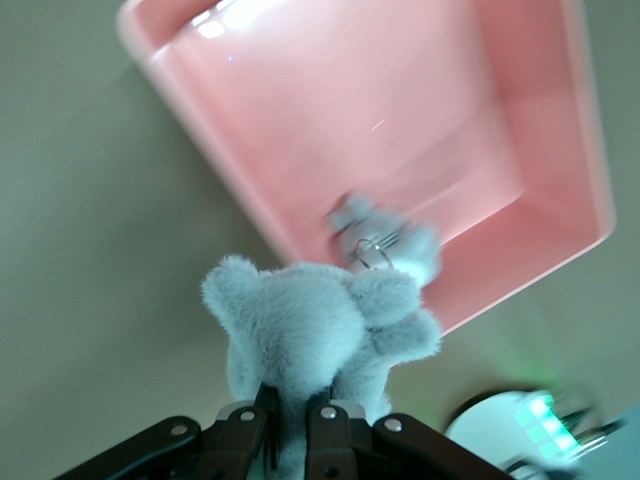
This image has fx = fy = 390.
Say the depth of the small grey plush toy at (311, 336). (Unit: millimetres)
about 137 mm
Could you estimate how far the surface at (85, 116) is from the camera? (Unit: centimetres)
about 29.3 cm
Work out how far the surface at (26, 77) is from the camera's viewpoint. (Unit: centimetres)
about 27.4 cm
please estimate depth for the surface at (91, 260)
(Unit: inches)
about 13.5 in
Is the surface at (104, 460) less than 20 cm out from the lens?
yes
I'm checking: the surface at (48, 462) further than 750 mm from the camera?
no
